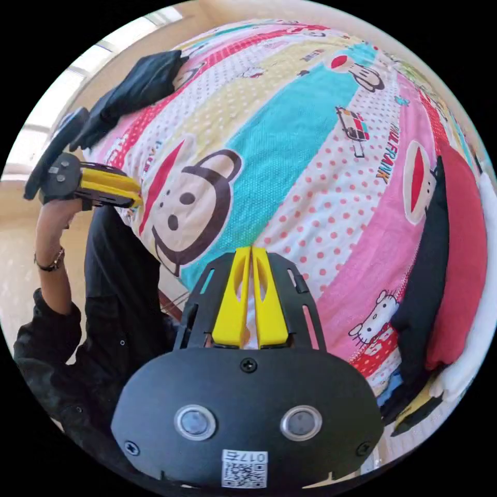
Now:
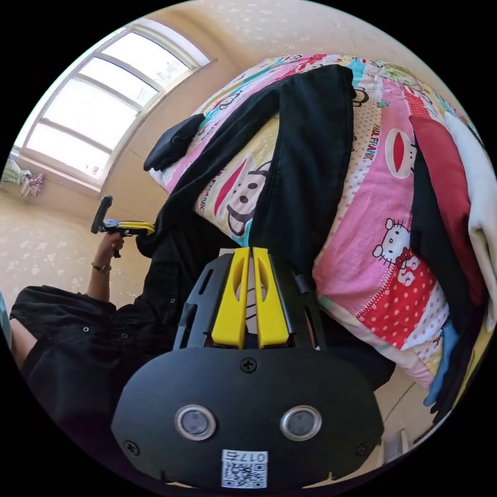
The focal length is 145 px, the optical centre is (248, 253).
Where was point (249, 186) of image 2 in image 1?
[182, 199]
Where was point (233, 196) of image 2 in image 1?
[159, 213]
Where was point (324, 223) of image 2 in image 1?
hidden
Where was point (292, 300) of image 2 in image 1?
on the gripper
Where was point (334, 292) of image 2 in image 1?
hidden
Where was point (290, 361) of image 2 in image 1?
on the gripper
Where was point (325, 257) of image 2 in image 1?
hidden
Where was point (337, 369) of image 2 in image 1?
on the gripper
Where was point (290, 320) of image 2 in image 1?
on the gripper
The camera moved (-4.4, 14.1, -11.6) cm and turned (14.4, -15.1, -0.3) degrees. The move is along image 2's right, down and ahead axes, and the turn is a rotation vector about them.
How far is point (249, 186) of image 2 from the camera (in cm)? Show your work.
Match in image 1: (182, 199)
Lens distortion: too large to triangulate
Estimated depth ~ 34.5 cm
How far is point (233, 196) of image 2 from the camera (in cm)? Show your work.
Match in image 1: (159, 213)
Lens distortion: too large to triangulate
Estimated depth ~ 36.3 cm
